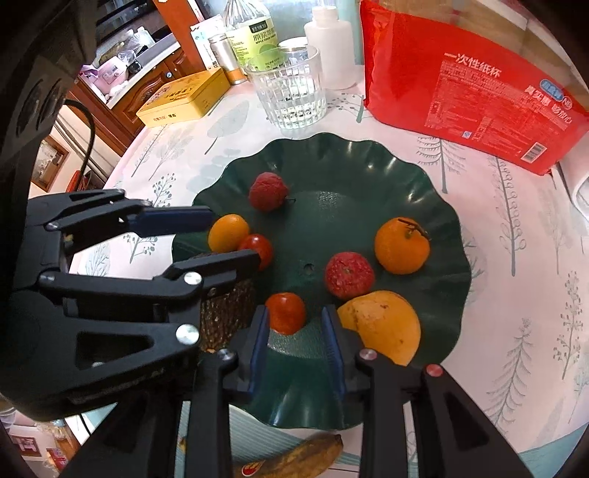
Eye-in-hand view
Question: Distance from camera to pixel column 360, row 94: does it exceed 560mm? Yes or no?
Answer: no

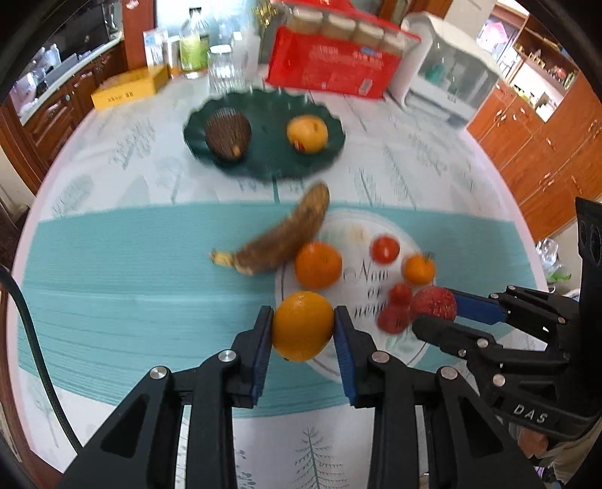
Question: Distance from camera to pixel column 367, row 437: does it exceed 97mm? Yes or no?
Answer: yes

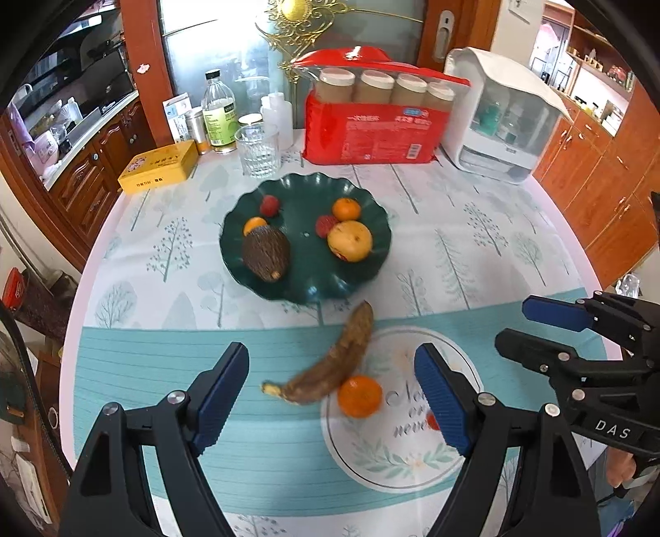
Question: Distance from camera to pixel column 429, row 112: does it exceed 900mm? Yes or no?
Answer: no

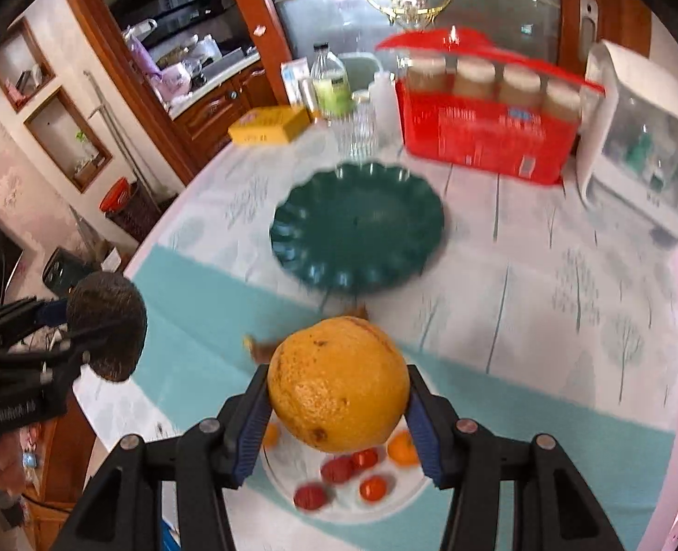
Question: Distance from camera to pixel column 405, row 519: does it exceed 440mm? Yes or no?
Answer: no

